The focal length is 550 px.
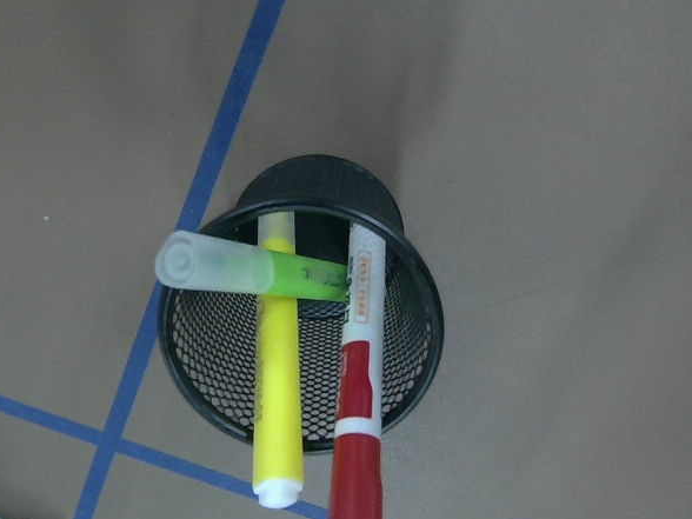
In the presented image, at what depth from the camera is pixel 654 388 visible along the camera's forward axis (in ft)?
0.932

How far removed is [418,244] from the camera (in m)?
0.257

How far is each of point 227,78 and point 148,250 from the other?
0.291 ft

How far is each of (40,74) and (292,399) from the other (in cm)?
17.9

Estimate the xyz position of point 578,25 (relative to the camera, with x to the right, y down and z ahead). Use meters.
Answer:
(0.096, -0.097, 0.225)

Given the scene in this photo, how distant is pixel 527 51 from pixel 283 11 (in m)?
0.103

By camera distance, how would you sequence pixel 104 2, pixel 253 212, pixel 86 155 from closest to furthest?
pixel 253 212
pixel 104 2
pixel 86 155

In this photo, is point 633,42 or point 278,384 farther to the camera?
point 633,42

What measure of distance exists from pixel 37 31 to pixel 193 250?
0.153 meters

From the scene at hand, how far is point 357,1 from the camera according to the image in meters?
0.222

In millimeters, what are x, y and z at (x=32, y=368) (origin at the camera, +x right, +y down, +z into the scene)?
(-162, 56, 281)

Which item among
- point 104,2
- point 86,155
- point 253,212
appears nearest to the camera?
point 253,212

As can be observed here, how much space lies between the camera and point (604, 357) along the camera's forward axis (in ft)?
0.910

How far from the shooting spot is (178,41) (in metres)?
0.227

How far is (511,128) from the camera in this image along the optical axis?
0.785 feet

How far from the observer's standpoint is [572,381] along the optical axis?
11.13 inches

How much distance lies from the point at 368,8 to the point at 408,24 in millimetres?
18

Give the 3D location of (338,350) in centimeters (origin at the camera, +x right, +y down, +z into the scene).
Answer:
(-0.3, 3.9, 23.6)

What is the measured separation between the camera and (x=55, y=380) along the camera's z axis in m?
0.283

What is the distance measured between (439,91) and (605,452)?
0.701 ft

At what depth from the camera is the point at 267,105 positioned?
0.236 metres

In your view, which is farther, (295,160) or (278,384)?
(295,160)

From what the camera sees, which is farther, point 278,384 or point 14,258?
point 14,258
